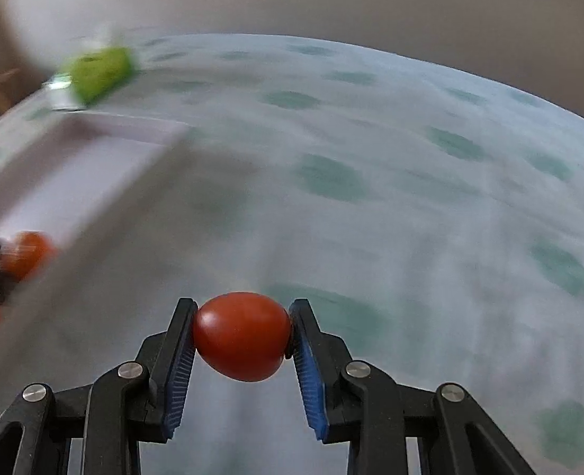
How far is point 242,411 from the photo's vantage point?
0.475 feet

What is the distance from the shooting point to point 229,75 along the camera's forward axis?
40.4 cm

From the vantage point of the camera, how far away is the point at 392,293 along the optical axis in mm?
186

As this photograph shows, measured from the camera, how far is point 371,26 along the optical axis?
1.964ft

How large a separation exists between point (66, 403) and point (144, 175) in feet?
0.68

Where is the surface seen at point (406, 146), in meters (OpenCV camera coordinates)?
(0.107, -0.082, 0.279)

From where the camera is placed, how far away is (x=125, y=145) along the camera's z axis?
301 mm

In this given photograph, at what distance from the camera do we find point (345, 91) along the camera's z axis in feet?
1.15

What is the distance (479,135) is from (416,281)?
0.21 metres

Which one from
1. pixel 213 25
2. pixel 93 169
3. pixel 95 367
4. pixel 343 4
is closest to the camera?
pixel 95 367

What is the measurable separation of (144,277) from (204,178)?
10.0 cm

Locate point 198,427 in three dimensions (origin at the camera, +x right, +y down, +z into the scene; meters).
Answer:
(-0.043, 0.096, 0.138)

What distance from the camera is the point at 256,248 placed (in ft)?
0.69

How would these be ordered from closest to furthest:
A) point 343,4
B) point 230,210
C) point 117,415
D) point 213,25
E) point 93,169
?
point 117,415
point 230,210
point 93,169
point 343,4
point 213,25

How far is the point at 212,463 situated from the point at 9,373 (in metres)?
0.15

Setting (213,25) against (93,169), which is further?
(213,25)

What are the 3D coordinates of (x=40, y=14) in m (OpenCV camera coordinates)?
(-1.340, -1.256, 1.075)

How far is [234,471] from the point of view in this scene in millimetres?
124

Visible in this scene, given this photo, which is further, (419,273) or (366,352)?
(419,273)

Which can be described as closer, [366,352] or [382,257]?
[366,352]

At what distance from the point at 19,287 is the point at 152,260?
0.344ft

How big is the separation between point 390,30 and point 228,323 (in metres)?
0.72

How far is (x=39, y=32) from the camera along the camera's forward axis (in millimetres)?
1199
